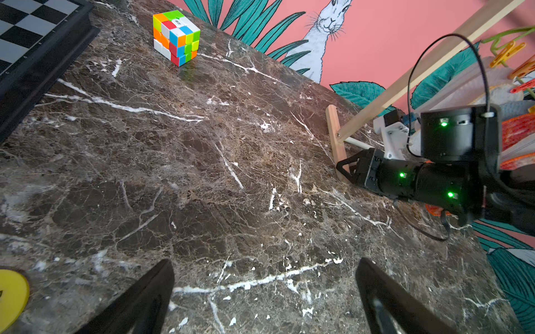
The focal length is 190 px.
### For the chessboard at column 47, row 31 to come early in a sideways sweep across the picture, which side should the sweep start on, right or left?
left

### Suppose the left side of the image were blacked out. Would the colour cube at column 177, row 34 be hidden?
yes

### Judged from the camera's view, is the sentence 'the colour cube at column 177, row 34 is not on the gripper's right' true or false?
true

